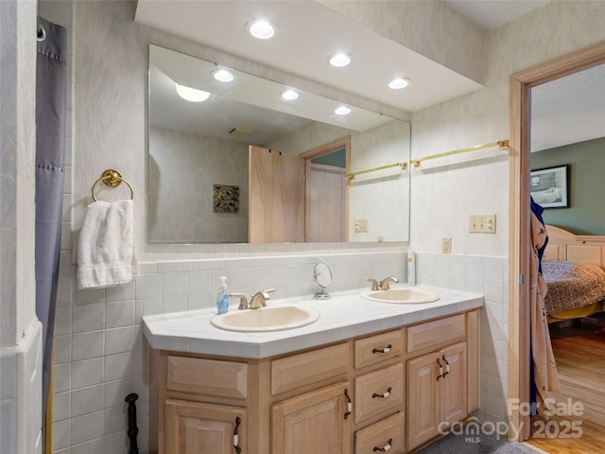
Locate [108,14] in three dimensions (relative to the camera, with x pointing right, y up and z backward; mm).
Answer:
(-842, 920, -1396)

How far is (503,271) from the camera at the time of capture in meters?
1.89

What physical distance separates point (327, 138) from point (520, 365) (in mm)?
1762

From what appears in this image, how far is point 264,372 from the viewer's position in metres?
1.17

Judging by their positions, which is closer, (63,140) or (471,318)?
(63,140)

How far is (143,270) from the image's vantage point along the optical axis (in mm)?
1437

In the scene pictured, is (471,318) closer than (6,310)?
No

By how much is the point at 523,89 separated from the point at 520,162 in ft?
1.40

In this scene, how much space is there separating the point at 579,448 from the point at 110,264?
2604 mm

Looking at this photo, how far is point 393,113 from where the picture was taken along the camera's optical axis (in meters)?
2.38

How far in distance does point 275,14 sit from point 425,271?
183 centimetres

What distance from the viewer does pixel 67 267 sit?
4.26 feet

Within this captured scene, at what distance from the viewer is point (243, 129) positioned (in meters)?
1.77

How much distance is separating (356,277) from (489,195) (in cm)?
96

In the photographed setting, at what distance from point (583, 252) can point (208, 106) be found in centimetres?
516

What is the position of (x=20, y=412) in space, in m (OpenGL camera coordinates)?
(-0.36, -0.24, -0.41)

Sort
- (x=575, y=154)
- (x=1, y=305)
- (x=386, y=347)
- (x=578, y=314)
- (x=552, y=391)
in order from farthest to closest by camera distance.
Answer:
(x=575, y=154), (x=578, y=314), (x=552, y=391), (x=386, y=347), (x=1, y=305)

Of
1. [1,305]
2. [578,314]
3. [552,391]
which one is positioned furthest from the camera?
[578,314]

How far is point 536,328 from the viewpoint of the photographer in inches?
77.8

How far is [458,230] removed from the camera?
2135 millimetres

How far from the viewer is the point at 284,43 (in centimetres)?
160

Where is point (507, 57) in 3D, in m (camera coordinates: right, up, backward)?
(1.22, 1.01, -1.92)
